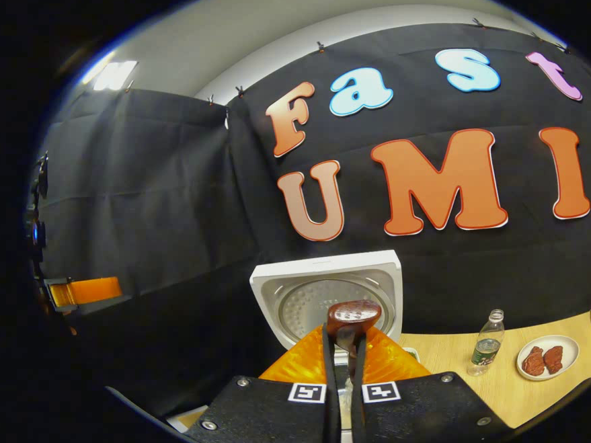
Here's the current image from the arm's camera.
<question>Tell which is farther away: the spot at pixel (x=189, y=101) or the spot at pixel (x=187, y=263).</question>
<answer>The more distant is the spot at pixel (x=189, y=101).</answer>
<question>Please give distance of the spot at pixel (x=382, y=207) from the spot at pixel (x=187, y=263). (Unit: centimeters)</question>
<answer>They're about 72 cm apart.</answer>
<question>How far is the spot at pixel (x=256, y=128) from where the picture was taken (centimeters)?</question>
<answer>It's roughly 96 cm from the lens.</answer>
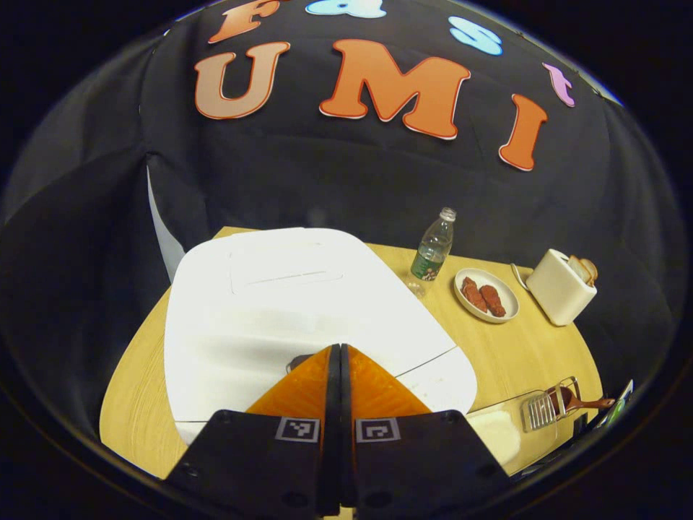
<question>Tell which is farther away: the spot at pixel (x=267, y=180) or the spot at pixel (x=446, y=146).</question>
<answer>The more distant is the spot at pixel (x=267, y=180).</answer>
<question>Please give distance of the spot at pixel (x=446, y=146) from the spot at pixel (x=226, y=174). (Unit: centimeters)</question>
<answer>They're about 61 cm apart.</answer>
<question>How far is the spot at pixel (x=481, y=331) from where the picture was taken (centimeters)?</question>
<answer>It's roughly 40 cm from the lens.</answer>
